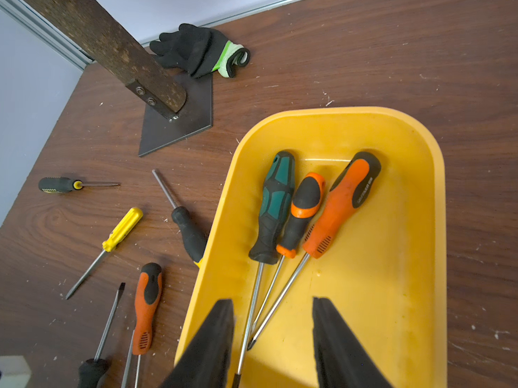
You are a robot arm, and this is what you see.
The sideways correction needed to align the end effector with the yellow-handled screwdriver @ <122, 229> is 20.0 cm left.
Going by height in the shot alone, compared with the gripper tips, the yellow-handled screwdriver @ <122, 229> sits higher.
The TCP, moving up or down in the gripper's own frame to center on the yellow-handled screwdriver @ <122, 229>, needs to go 12.1 cm down.
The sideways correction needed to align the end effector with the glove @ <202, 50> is 10.6 cm left.
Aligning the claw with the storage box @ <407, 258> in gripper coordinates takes 11.5 cm right and 5.2 cm down.
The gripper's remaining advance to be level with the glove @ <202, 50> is 38.7 cm.
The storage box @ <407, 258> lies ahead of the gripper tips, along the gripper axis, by 8.3 cm.
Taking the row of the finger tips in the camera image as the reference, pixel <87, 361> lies below it.
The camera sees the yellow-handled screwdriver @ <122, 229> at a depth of 33.4 cm.
